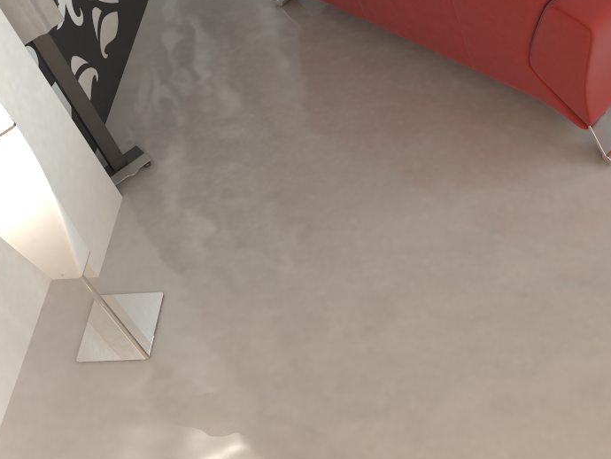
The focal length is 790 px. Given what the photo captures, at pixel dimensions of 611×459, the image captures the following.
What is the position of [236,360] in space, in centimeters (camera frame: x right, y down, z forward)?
(-24, 45, 277)

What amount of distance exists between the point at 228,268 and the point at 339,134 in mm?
764

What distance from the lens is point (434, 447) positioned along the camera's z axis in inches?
95.1

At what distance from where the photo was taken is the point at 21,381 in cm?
293

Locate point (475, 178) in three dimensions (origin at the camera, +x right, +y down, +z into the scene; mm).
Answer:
(658, -197, 3007)

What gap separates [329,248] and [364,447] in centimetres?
79

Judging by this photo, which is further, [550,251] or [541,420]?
[550,251]

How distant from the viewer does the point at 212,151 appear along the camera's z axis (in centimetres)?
342

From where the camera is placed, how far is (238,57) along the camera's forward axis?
377 cm

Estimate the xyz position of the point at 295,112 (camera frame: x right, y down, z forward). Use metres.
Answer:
(-0.04, -0.52, 3.46)

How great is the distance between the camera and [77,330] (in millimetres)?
3007

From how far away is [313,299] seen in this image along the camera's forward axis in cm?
284

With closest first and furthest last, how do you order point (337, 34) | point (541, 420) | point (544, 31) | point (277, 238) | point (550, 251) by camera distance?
point (541, 420)
point (544, 31)
point (550, 251)
point (277, 238)
point (337, 34)

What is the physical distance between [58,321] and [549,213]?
189cm

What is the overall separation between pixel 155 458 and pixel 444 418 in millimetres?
946

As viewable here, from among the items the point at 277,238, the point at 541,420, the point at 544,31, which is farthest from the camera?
the point at 277,238

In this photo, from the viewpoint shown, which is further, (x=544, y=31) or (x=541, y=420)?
(x=544, y=31)

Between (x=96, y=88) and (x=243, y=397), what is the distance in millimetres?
1706

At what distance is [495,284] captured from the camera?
270 cm

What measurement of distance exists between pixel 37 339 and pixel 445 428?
5.12 feet

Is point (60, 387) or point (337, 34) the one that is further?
point (337, 34)

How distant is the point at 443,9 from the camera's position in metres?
2.91

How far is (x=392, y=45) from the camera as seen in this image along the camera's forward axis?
3580mm
